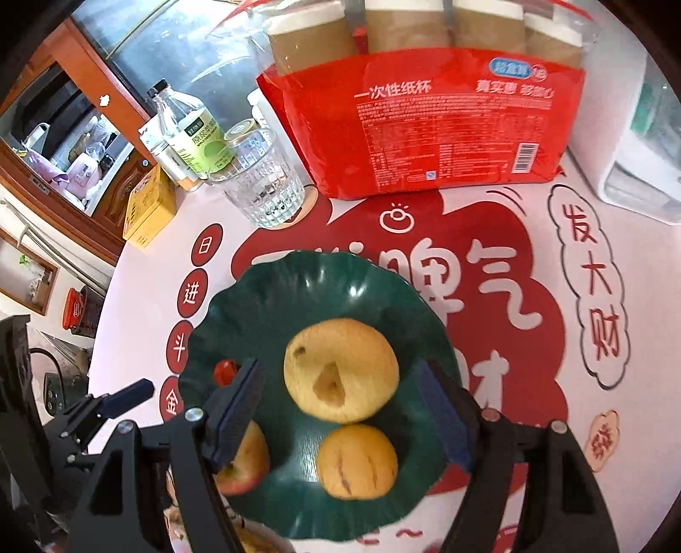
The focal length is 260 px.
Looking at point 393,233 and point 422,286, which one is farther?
point 393,233

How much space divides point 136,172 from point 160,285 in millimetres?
1191

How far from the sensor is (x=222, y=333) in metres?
0.22

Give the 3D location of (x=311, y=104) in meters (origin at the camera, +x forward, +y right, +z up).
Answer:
(0.148, -0.021, 0.134)

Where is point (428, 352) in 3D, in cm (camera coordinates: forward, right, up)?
(16.7, 5.9, -4.0)

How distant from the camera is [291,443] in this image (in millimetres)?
181

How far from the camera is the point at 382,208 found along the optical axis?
249 mm

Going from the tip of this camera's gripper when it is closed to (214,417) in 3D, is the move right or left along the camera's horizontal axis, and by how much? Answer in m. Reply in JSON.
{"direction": "left", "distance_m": 0.044}

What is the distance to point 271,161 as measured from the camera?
215 millimetres

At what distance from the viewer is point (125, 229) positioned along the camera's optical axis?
1.088 feet

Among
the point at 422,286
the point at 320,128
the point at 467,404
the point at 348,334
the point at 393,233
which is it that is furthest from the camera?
the point at 393,233

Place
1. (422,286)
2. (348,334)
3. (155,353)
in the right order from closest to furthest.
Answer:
(348,334) < (422,286) < (155,353)

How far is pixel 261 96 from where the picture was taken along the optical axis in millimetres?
228

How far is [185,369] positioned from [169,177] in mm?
407

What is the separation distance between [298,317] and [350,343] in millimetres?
85

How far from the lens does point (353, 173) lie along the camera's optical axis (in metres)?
0.22

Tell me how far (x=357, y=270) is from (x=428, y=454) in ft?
0.47

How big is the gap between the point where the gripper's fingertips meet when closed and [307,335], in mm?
33

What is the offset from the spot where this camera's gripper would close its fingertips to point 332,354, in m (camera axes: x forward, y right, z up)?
(0.013, -0.006, 0.002)

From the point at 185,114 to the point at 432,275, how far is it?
36.0cm

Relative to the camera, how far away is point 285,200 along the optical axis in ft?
0.85

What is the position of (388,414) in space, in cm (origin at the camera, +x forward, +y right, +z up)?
(16.8, 3.3, -8.6)

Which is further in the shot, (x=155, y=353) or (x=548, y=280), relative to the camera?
(x=155, y=353)

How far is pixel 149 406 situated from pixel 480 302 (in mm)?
385

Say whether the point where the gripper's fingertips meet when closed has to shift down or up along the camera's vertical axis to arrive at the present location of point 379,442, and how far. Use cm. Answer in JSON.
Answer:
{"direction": "down", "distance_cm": 5.1}

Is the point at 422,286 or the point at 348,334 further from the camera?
the point at 422,286

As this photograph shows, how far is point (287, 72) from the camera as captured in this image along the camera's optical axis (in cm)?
12.4
